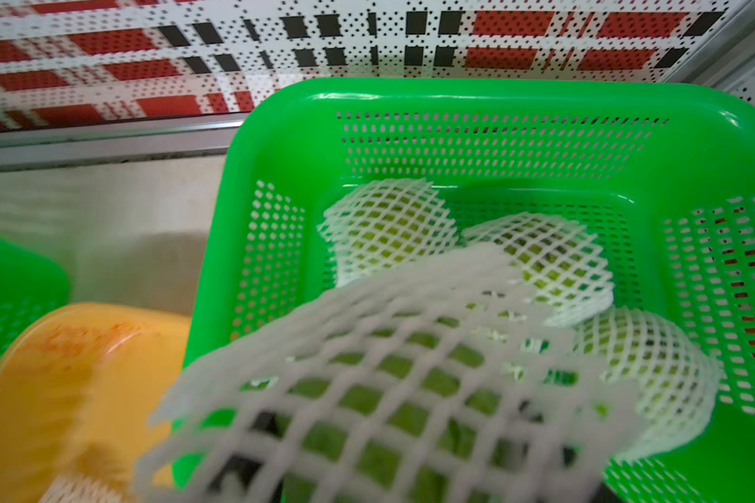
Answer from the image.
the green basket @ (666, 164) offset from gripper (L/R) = Right 8.7 inches.
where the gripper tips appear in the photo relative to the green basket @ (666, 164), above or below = Below.
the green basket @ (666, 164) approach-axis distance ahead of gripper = 7.0 inches.
